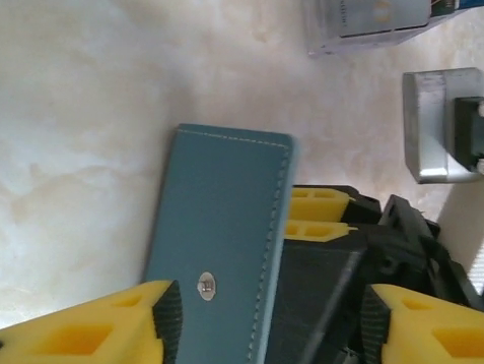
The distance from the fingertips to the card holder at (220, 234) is 4.8 centimetres.
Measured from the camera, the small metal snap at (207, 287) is 13.8 centimetres away.
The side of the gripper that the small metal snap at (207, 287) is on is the left.
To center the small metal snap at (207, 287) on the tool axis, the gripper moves 2.3 centimetres left and 3.0 centimetres down.
